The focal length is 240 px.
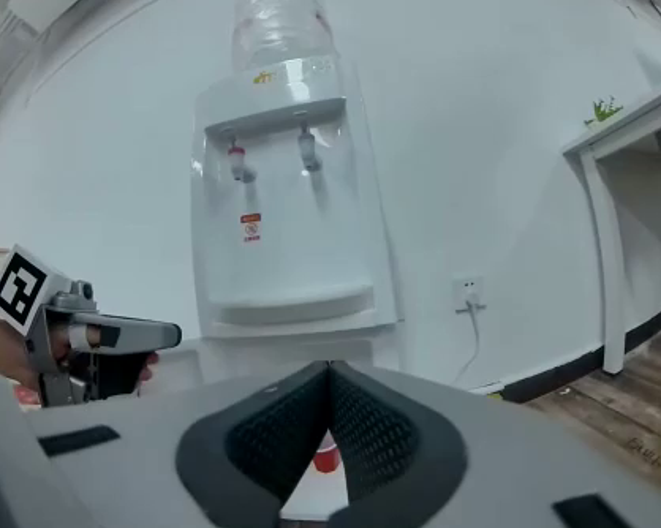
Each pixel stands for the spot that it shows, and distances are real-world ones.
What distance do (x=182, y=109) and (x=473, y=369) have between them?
1.232 metres

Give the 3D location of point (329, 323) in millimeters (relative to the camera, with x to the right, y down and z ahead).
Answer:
(-1, 81, 323)

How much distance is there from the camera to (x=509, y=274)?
0.565m

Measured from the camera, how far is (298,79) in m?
0.328

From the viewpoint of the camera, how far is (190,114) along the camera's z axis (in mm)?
658

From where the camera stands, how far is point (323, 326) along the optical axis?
1.062 feet

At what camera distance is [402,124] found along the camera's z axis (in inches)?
23.27

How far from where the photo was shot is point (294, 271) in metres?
0.358

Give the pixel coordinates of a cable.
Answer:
[476,334]

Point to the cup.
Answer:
(323, 457)

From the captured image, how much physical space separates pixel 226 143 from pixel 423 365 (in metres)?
0.671

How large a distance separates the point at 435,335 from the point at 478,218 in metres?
0.332

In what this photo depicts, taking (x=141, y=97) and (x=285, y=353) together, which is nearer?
(x=285, y=353)

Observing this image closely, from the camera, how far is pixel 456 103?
57.9 centimetres

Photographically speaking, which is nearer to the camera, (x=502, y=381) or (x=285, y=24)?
(x=285, y=24)

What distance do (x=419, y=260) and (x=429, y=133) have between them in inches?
14.23

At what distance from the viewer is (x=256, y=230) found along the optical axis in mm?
367

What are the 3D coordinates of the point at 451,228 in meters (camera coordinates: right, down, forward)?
(0.317, -0.090, 0.578)
